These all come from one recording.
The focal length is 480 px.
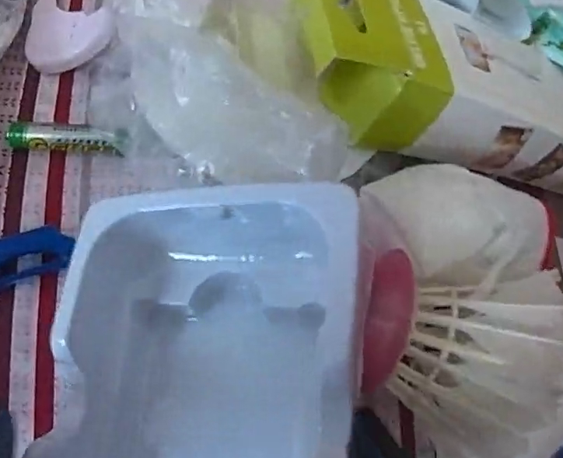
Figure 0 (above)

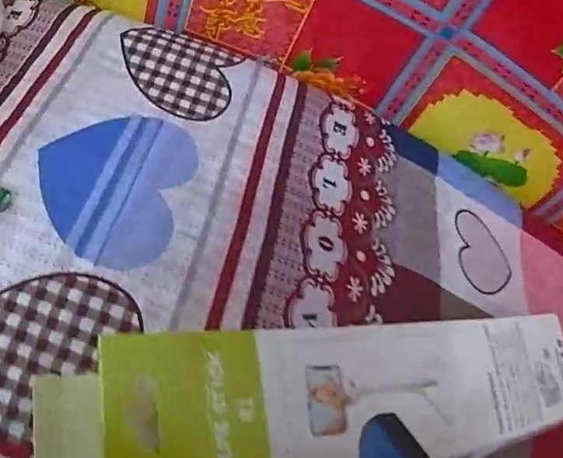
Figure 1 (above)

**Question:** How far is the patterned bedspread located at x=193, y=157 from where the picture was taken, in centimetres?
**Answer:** The patterned bedspread located at x=193, y=157 lies at roughly 22.7 cm from the camera.

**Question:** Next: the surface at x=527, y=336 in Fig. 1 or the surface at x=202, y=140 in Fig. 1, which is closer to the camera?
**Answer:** Comparing the surface at x=527, y=336 in Fig. 1 and the surface at x=202, y=140 in Fig. 1, the smaller distance from the camera belongs to the surface at x=527, y=336 in Fig. 1.

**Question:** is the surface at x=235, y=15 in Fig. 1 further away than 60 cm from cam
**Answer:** No.

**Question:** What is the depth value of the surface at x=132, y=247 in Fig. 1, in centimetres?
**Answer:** Relative to the camera, the surface at x=132, y=247 in Fig. 1 sits at a depth of 18.9 cm.

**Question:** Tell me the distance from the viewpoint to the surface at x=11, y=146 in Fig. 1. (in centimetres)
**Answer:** The scene depth at the surface at x=11, y=146 in Fig. 1 is 19.0 cm.

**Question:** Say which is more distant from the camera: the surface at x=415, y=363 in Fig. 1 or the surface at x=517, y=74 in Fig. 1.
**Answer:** Ranking the surface at x=415, y=363 in Fig. 1 and the surface at x=517, y=74 in Fig. 1 by depth, the farther comes out as the surface at x=517, y=74 in Fig. 1.

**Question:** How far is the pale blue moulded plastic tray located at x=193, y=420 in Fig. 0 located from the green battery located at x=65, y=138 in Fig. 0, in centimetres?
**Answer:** The vector from the pale blue moulded plastic tray located at x=193, y=420 in Fig. 0 to the green battery located at x=65, y=138 in Fig. 0 has a length of 10.4 cm.

